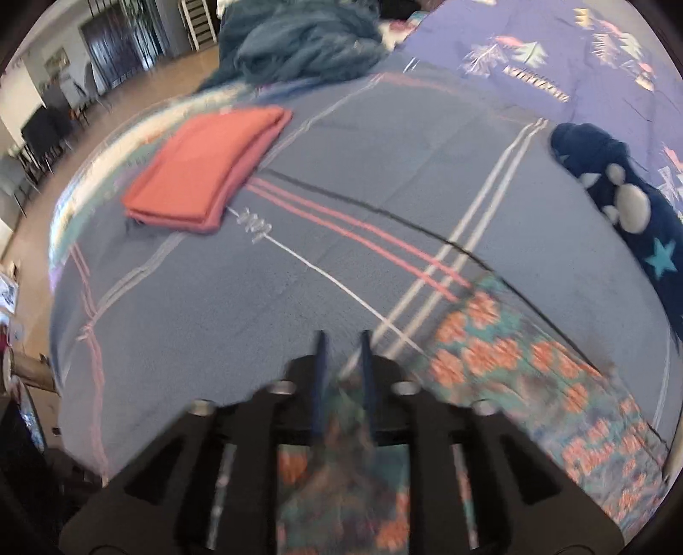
Does this frame include the pink folded cloth?
=> yes
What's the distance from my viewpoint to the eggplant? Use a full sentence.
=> There isn't an eggplant in this view.
